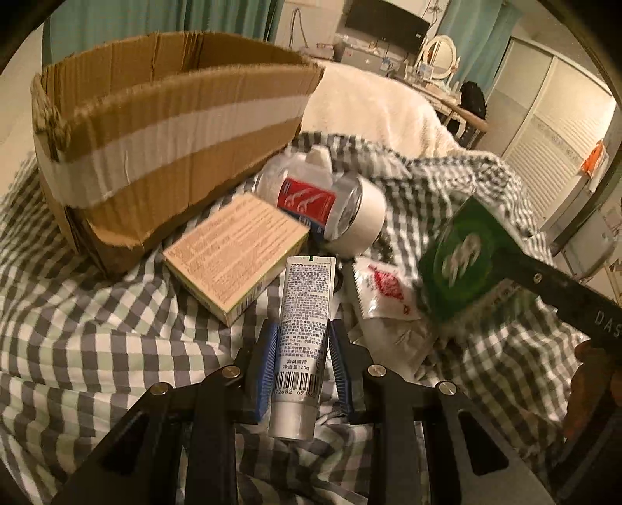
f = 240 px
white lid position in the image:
x=368, y=220
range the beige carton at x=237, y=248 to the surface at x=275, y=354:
96 mm
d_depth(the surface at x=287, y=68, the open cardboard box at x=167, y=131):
48 mm
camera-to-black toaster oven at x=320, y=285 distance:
not in view
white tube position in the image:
x=303, y=333
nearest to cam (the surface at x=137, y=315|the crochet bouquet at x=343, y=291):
not visible
